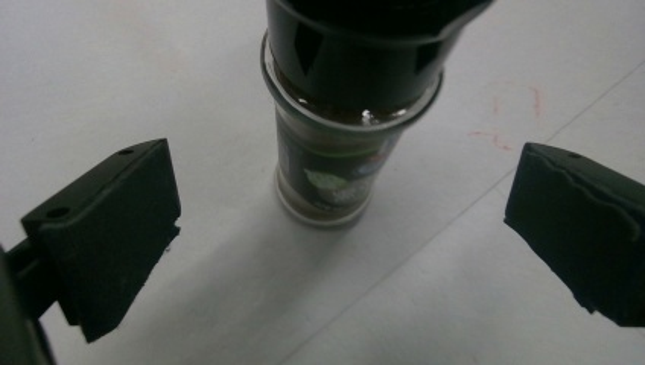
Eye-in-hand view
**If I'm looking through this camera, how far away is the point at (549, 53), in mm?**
about 192 mm

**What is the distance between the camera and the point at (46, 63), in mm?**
about 160 mm

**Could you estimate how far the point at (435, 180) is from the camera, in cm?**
about 15.2 cm

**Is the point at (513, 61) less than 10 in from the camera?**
yep

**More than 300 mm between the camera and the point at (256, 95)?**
nope

